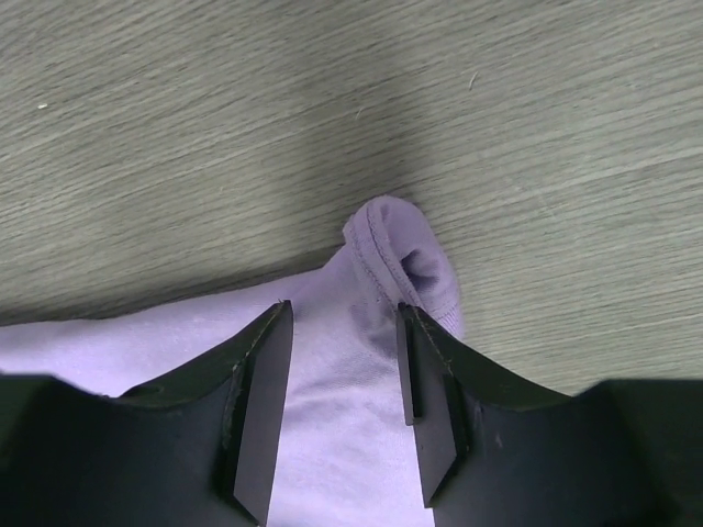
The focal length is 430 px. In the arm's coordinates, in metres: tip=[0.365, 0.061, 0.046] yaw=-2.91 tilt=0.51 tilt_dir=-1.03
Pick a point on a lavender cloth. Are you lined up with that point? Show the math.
Lavender cloth: at (347, 461)
Where the gripper would land: (353, 294)
Gap right in the image: about -0.003 m
Gap up in the image: about -0.095 m
Image right, in the arm's axes = (cos(yaw), sin(yaw)) = (cos(-2.91), sin(-2.91)) = (-0.973, -0.230)
Image up, in the arm's axes = (-sin(yaw), cos(yaw)) = (0.230, -0.973)
Move = gap right * image right + gap up * image up = -0.003 * (-0.973, -0.230) + (-0.095) * (0.230, -0.973) = (-0.019, 0.093) m
New position = tip + move = (0.365, 0.061) + (-0.019, 0.093) = (0.346, 0.154) m
Length of the move = sqrt((-0.019)^2 + 0.093^2) = 0.095 m
Lined up (within 0.02 m)? 0.095 >= 0.02, so no
